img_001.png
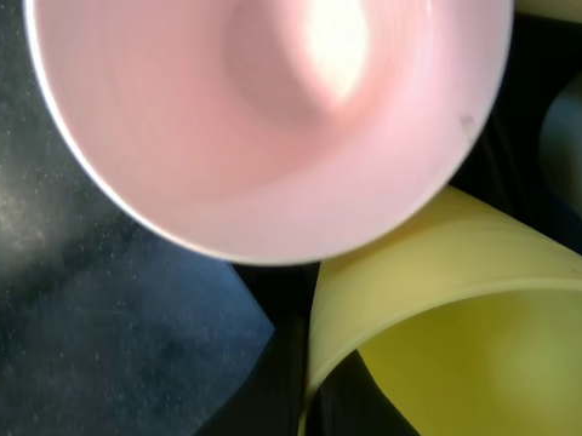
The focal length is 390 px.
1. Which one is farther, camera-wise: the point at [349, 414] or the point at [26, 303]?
The point at [26, 303].
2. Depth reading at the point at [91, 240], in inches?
6.8 inches.
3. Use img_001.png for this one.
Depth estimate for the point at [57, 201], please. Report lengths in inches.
6.6 inches.
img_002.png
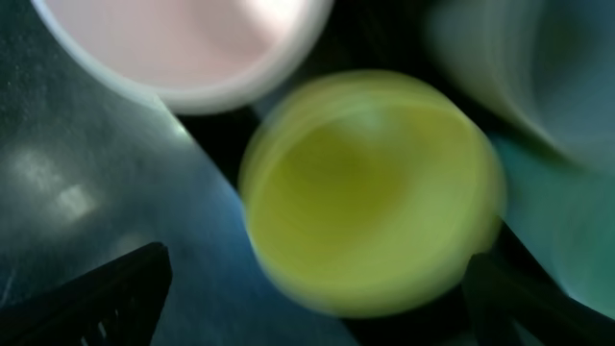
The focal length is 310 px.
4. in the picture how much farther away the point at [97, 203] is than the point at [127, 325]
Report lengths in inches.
4.3 inches.
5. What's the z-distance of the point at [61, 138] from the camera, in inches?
7.3 inches.
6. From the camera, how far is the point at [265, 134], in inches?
7.3 inches.
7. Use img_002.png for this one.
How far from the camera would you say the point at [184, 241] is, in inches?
8.2 inches.
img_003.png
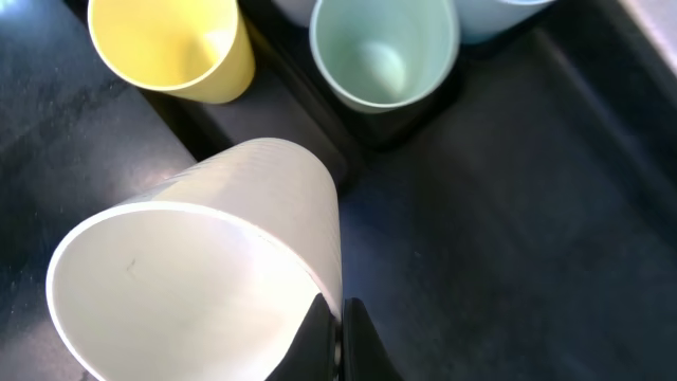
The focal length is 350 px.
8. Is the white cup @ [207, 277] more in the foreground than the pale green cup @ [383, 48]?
Yes.
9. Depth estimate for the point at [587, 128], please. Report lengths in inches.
10.2 inches.
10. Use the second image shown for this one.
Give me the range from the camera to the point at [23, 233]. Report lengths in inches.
7.9 inches.
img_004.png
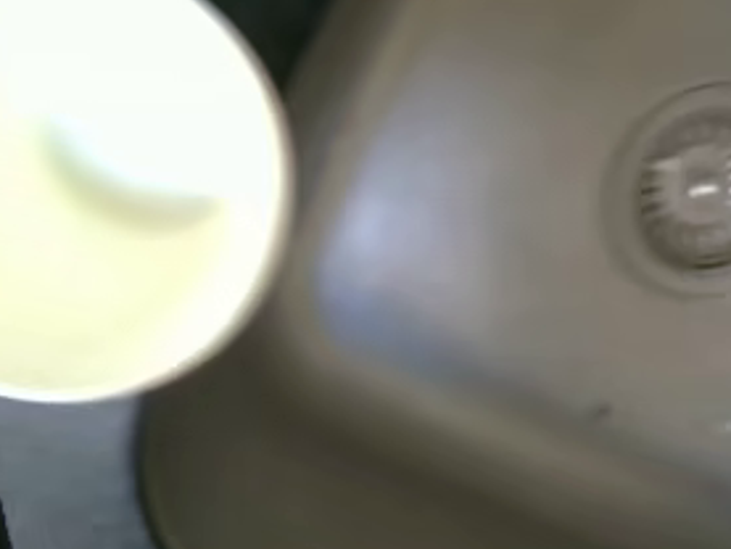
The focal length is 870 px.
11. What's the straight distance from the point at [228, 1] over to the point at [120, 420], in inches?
4.6 inches.
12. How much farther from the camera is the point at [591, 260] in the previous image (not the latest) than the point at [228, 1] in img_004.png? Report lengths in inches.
2.2 inches.
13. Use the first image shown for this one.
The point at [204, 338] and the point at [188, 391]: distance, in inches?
1.4 inches.
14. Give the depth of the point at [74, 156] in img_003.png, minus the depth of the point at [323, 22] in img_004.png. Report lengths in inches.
1.8 inches.
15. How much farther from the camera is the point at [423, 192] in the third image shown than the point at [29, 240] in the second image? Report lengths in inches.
2.5 inches.
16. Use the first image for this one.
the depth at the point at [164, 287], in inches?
7.2 inches.
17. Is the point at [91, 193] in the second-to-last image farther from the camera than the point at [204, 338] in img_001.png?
Yes.
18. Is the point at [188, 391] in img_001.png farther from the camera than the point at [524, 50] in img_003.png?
No.
